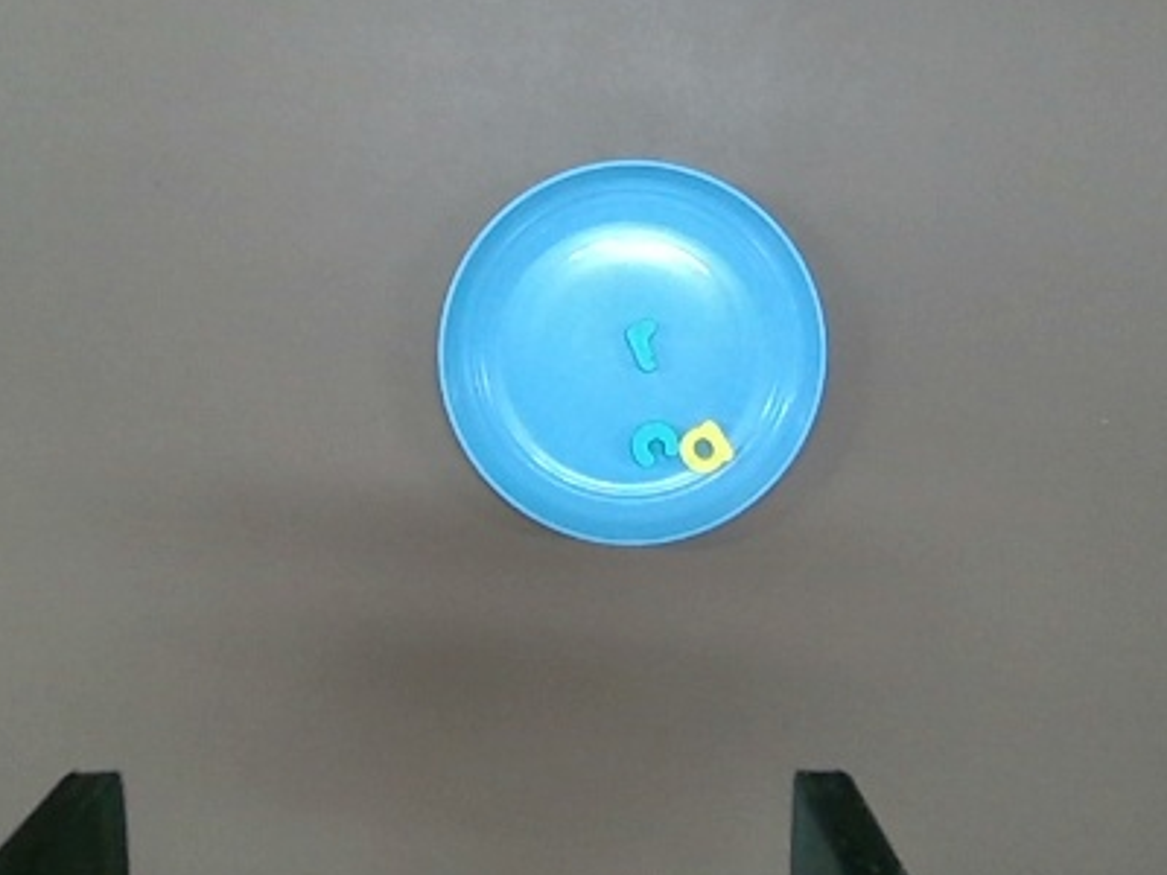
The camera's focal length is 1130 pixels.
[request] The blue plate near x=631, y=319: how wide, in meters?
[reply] 0.195 meters.
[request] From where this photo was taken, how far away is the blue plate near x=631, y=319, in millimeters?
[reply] 595 millimeters.
